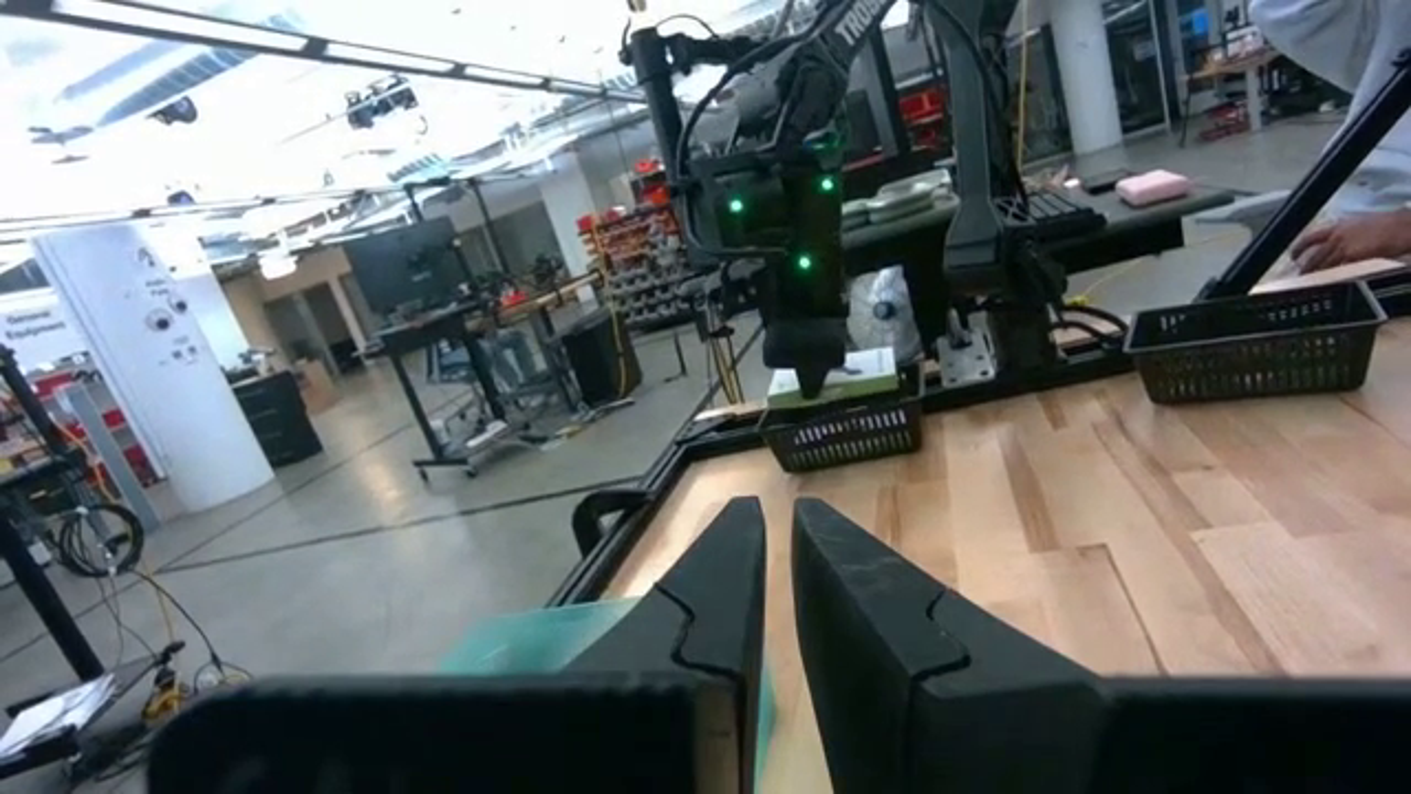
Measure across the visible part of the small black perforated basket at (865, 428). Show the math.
Real span ≈ 13.5 cm
Edges: (771, 449), (920, 409)
Span in pixels = √((920 − 771)² + (449 − 409)²) = 154 px
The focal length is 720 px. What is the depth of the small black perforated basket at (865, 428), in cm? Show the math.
Distance from the camera = focal length × real span / span in pixels = 720 × 13.5 / 154 = 63.1 cm
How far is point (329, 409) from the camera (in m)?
5.591
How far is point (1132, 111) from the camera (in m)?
4.225
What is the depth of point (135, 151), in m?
4.430
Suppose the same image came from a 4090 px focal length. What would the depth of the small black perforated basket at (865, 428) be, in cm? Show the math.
Distance from the camera = focal length × real span / span in pixels = 4090 × 13.5 / 154 = 358.5 cm
